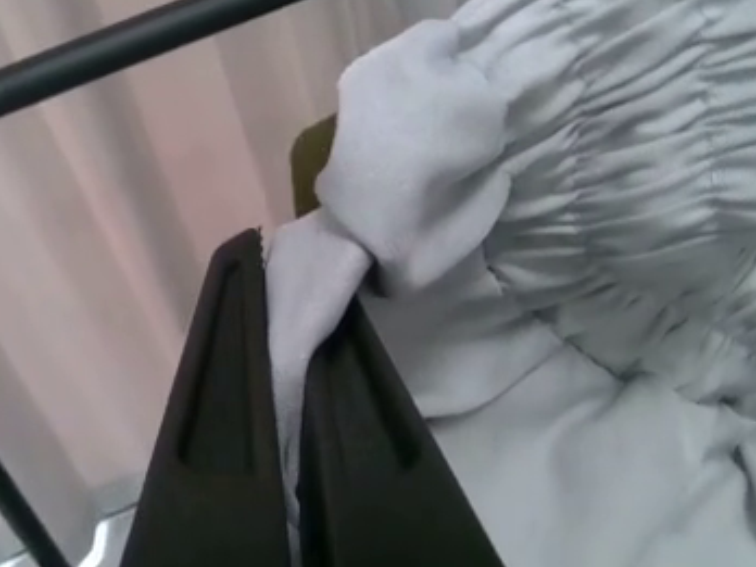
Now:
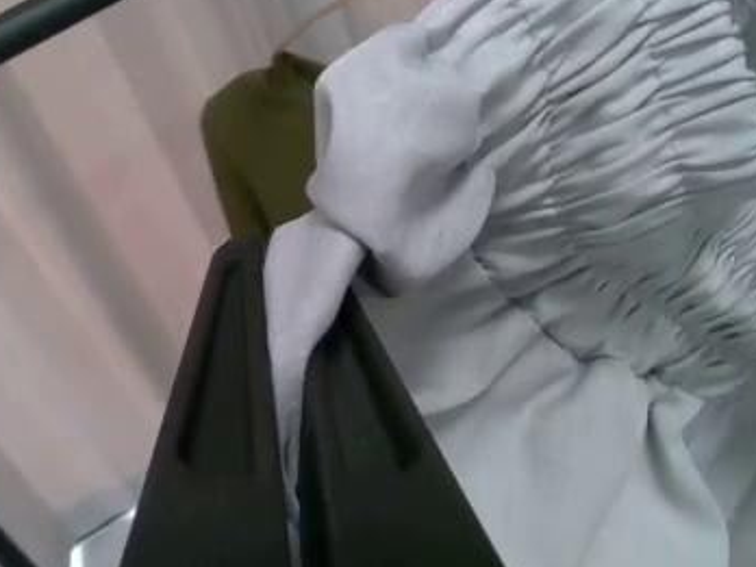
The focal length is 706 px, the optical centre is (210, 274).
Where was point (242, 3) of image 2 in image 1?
[357, 12]
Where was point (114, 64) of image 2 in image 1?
[216, 59]
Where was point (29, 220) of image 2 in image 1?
[108, 201]
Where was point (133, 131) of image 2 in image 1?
[225, 127]
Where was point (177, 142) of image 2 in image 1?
[267, 144]
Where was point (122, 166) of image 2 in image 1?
[208, 161]
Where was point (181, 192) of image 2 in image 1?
[263, 195]
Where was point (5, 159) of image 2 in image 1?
[94, 138]
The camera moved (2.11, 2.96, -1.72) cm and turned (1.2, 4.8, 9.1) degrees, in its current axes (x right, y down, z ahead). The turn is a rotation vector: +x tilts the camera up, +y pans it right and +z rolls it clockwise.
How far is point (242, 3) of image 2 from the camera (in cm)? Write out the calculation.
In image 1: (357, 12)
Lens distortion: small
With the camera's turn undone = (357, 12) rotated by (-1.2, -4.8, -9.1) degrees = (255, 17)
Parallax in y = 17 - 3 = 14 px
Pixels from centre = 17 - 274 = -257 px
Depth = (focal length × move down - pixels from centre × move ahead) / parallax = (706 × 2.96 - (-257) × (-1.72)) / 14 = (2089.76 - 442.04) / 14 = 1647.72 / 14 = 117.7 cm
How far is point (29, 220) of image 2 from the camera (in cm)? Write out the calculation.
In image 1: (108, 201)
Lens distortion: small
With the camera's turn undone = (108, 201) rotated by (-1.2, -4.8, -9.1) degrees = (38, 237)
Parallax in y = 237 - 220 = 17 px
Pixels from centre = 237 - 274 = -37 px
Depth = (focal length × move down - pixels from centre × move ahead) / parallax = (706 × 2.96 - (-37) × (-1.72)) / 17 = (2089.76 - 63.64) / 17 = 2026.12 / 17 = 119.2 cm
